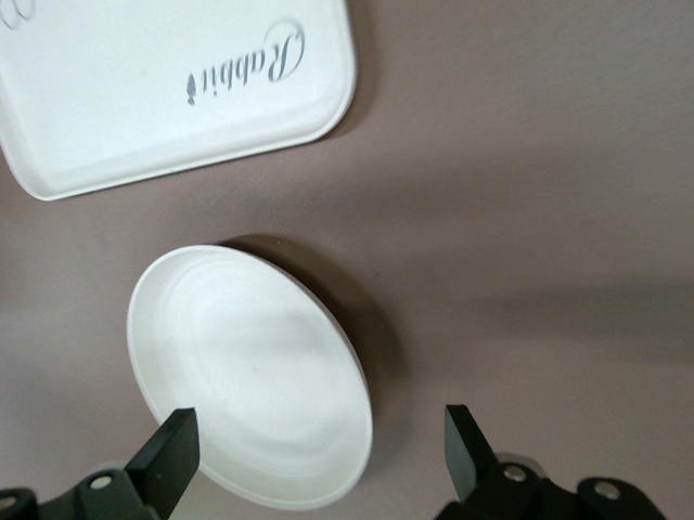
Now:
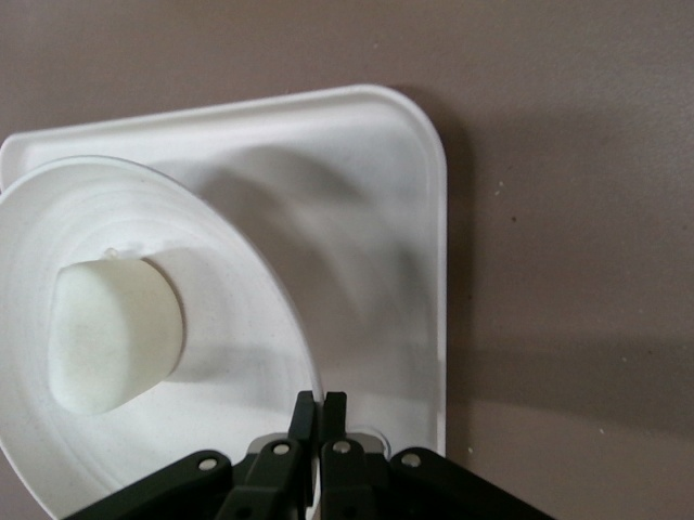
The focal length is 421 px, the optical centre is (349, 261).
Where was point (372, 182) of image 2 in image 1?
out of view
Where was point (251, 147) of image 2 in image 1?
out of view
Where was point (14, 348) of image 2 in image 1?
out of view
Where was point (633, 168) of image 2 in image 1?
out of view
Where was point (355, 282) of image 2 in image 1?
out of view
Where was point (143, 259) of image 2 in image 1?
out of view
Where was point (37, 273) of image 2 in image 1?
out of view
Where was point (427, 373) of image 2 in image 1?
out of view
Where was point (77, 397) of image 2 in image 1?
out of view
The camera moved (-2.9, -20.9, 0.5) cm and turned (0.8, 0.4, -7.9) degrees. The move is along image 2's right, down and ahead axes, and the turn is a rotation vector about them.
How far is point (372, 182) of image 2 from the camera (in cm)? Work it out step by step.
Match in image 1: out of view, so can't triangulate
Estimated depth ≈ 17.9 cm
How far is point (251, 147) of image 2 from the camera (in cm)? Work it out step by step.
Match in image 1: out of view, so can't triangulate
Estimated depth ≈ 20.3 cm
